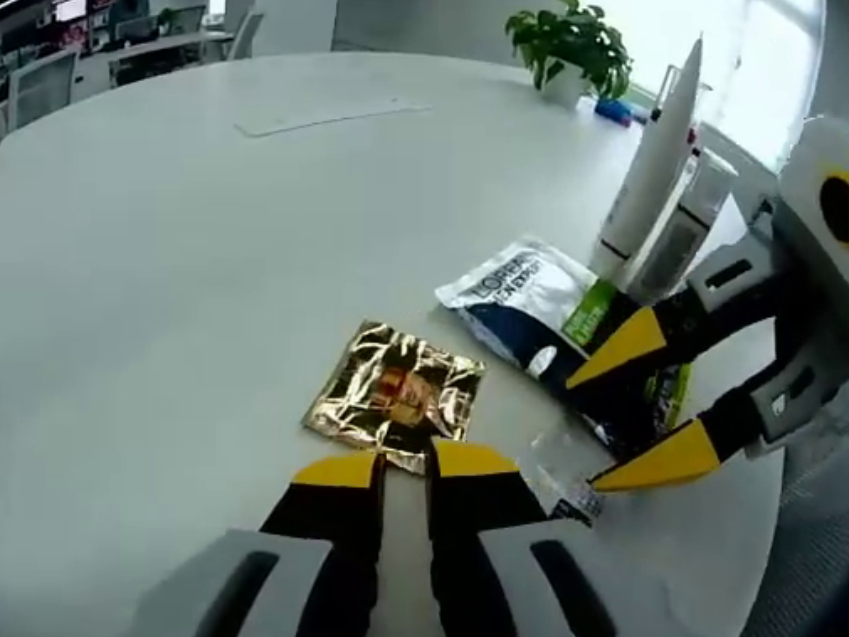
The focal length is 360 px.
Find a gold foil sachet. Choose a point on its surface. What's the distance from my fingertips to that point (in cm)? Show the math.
Where the fingertips would meet: at (386, 416), depth ≈ 12.4 cm
Gold foil sachet: at (395, 392), depth ≈ 15.0 cm
Ahead = object depth - fingertip depth = 15.0 - 12.4 = 2.6 cm
Right of the fingertips ≈ 0.4 cm
Down from the fingertips ≈ -0.1 cm
Distance = √(ahead² + right² + down²) = √(2.6² + 0.4² + (-0.1)²) = 2.6 cm
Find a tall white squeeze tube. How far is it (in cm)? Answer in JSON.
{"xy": [661, 157], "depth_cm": 15.6}
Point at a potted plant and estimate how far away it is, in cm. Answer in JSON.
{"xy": [572, 51], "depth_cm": 70.1}
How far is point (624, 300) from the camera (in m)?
0.210
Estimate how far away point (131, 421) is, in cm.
11.5
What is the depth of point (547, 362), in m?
0.168
